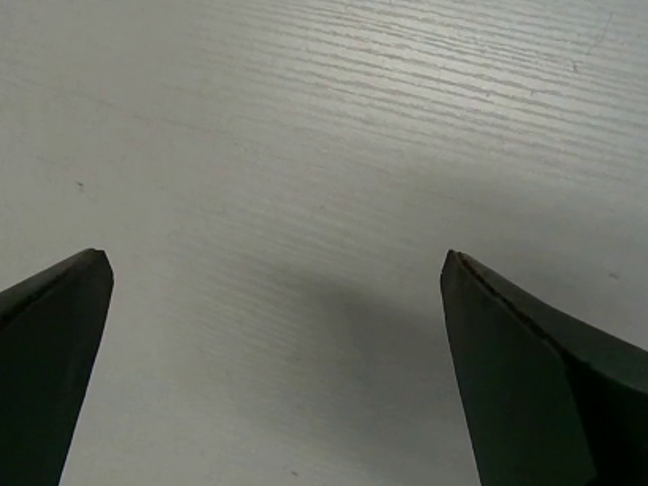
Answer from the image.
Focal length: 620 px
Operator: Straight-line distance, the surface at (70, 466) to the surface at (324, 331)?
(A) 153 mm (B) 578 mm (C) 297 mm
Robot: A
Operator: camera to the surface at (140, 442) distance pls
(A) 301 mm (B) 141 mm (C) 66 mm (D) 643 mm
Robot: A
Operator: In this image, is the surface at (197, 352) over 500 mm away from the camera?
(A) Yes (B) No
Robot: B
Operator: How far away from the viewer does the surface at (217, 30) sit?
(A) 41 mm (B) 141 mm (C) 76 mm (D) 260 mm
Robot: D
